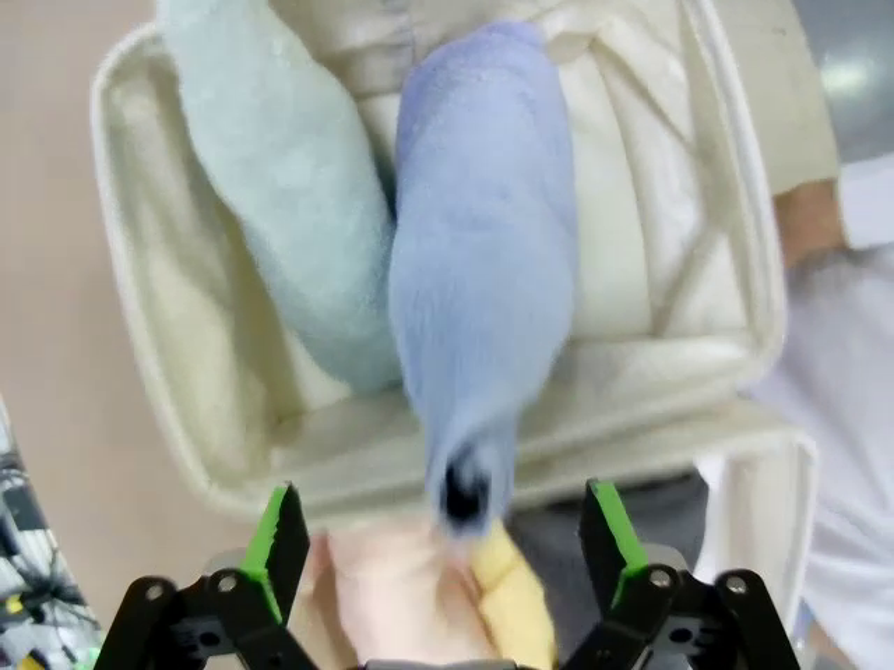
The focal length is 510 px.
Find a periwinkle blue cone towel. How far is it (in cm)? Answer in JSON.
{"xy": [485, 243], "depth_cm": 16.8}
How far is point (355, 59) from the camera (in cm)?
23.7
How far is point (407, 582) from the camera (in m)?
0.248
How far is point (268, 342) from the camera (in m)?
0.305
